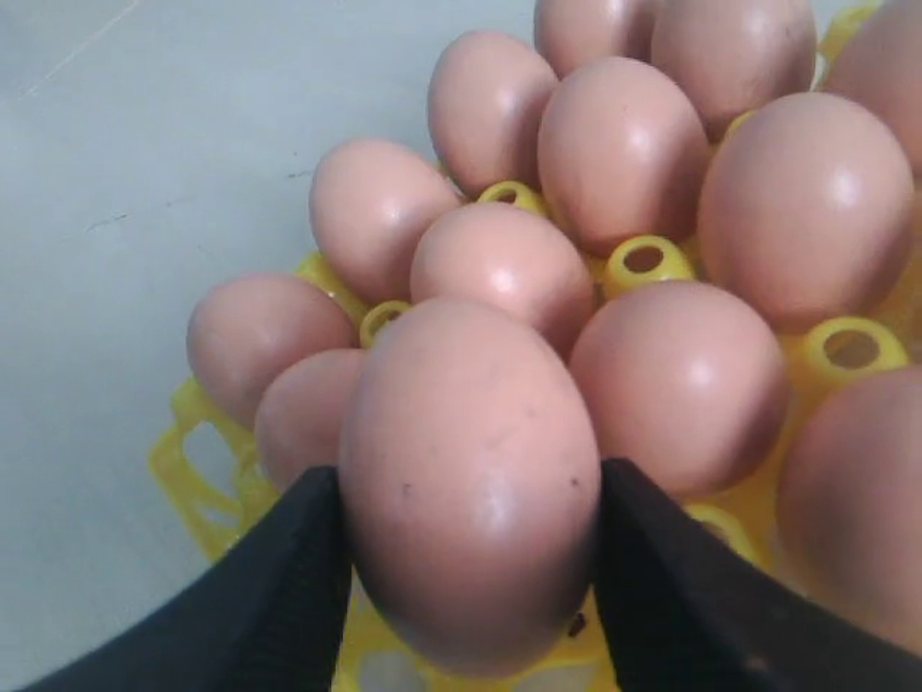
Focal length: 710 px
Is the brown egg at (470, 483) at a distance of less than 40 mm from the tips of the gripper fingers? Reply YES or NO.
YES
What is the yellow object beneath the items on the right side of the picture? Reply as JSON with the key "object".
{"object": "egg tray"}
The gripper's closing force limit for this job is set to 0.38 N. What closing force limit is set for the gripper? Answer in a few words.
0.38 N
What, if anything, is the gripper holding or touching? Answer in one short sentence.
The gripper is holding a brown egg between its two dark fingers.
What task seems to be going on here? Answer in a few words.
Picking or placing eggs
